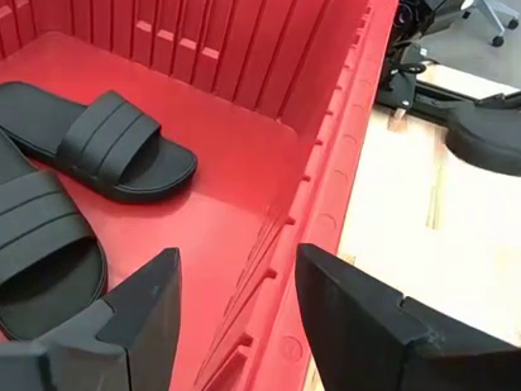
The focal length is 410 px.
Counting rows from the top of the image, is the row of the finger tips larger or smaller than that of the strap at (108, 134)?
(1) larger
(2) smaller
(1) larger
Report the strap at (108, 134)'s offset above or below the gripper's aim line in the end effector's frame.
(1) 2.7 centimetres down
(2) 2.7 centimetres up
(1) 2.7 centimetres down
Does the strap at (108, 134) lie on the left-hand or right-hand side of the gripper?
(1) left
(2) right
(1) left
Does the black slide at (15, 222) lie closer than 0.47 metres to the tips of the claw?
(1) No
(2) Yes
(2) Yes
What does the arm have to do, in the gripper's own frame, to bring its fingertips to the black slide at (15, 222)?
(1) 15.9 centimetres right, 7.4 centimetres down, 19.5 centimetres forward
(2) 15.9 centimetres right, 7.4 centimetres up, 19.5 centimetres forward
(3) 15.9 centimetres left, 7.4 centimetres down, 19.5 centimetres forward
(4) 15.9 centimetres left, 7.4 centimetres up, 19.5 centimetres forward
(3) 15.9 centimetres left, 7.4 centimetres down, 19.5 centimetres forward
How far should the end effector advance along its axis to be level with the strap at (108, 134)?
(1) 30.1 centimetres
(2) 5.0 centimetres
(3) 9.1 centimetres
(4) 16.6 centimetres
(1) 30.1 centimetres
